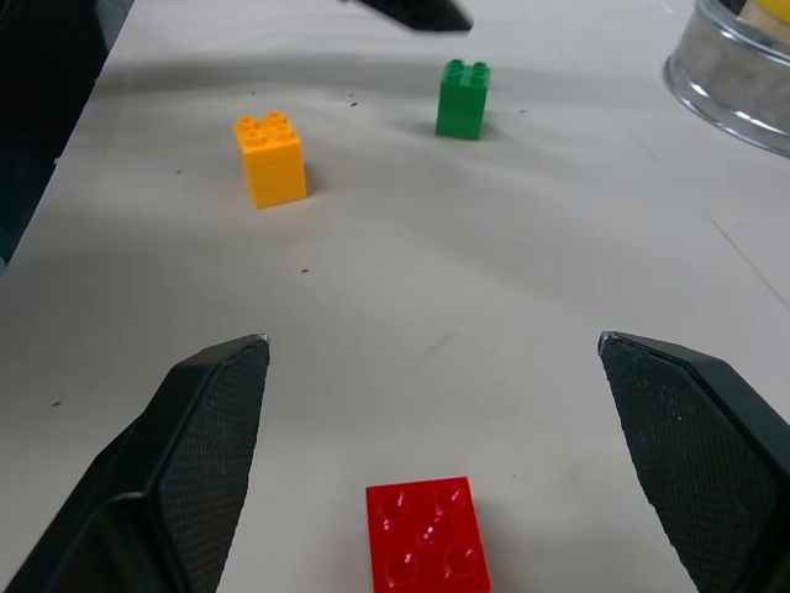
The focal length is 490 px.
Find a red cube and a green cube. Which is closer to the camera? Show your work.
Red cube: at (426, 546), depth ≈ 12.0 cm
Green cube: at (464, 83), depth ≈ 28.8 cm
Comparison: 12.0 < 28.8
Answer: red cube
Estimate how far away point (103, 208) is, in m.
0.250
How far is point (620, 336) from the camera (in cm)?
9.9
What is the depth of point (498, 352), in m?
0.200
